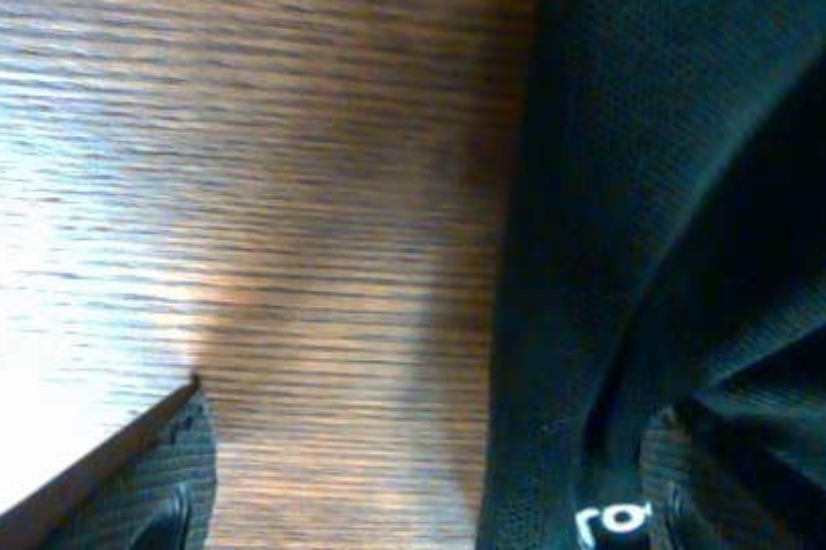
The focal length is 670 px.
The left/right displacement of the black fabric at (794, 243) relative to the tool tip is five centimetres to the right.
